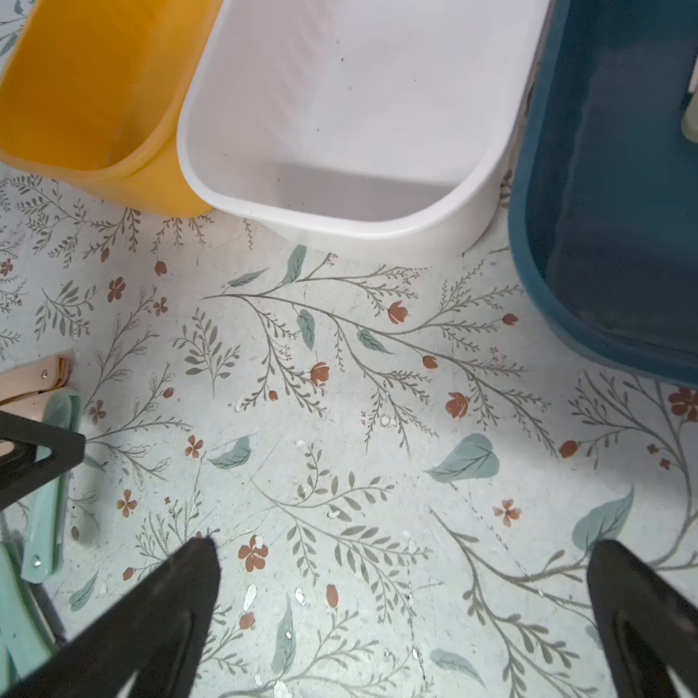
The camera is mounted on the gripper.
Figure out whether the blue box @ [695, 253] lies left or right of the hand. right
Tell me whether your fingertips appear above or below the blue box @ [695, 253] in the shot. below
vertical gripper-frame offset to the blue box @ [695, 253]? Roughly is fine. up 4 cm
